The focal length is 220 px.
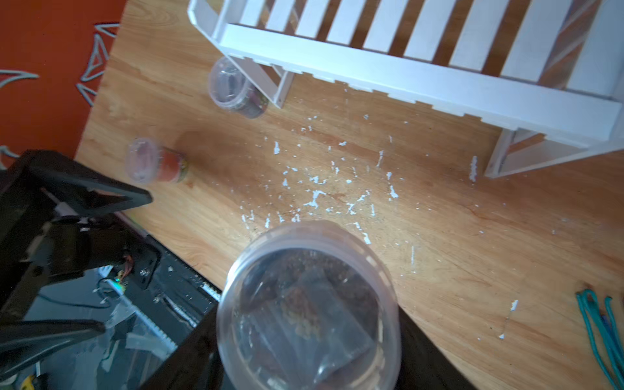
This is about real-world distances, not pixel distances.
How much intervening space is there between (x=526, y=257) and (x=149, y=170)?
0.492 metres

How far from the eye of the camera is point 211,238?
363 millimetres

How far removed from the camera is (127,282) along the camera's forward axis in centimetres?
41.8

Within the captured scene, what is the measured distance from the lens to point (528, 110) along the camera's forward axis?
0.125 m

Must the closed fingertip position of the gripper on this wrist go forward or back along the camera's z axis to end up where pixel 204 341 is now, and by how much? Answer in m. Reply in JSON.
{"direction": "back", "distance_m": 0.028}

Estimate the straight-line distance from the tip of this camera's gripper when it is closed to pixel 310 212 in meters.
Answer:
0.217

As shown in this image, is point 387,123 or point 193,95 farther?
point 193,95

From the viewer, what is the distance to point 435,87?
14.2 cm

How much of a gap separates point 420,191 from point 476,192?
0.186ft

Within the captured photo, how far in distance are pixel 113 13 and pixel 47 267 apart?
0.565 m

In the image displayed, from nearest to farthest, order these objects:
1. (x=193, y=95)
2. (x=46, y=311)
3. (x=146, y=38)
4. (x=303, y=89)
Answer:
(x=303, y=89) → (x=193, y=95) → (x=146, y=38) → (x=46, y=311)

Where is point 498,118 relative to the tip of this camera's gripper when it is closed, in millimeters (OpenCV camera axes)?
(118, -91, 38)

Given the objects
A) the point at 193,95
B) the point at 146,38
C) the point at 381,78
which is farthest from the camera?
the point at 146,38

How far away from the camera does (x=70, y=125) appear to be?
1.770ft

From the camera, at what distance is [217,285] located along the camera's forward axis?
35.2 centimetres

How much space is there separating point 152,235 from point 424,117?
1.580 ft

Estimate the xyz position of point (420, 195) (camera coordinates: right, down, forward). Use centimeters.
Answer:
(14.1, 0.6, 26.7)

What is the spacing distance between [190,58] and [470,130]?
468mm

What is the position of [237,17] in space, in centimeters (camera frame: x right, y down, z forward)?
(-6.3, -15.0, 20.4)

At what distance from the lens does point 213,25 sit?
0.660 feet

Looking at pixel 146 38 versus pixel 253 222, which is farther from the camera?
pixel 146 38

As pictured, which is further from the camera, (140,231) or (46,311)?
(46,311)

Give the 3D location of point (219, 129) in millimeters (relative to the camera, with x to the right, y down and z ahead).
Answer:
(-148, -98, 376)

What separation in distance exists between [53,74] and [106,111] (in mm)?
146

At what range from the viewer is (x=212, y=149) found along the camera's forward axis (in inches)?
14.85

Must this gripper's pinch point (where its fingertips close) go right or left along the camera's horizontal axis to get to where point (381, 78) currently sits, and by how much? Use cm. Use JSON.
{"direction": "right", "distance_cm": 5.3}

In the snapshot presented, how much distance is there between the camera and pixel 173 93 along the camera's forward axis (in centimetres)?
41.8
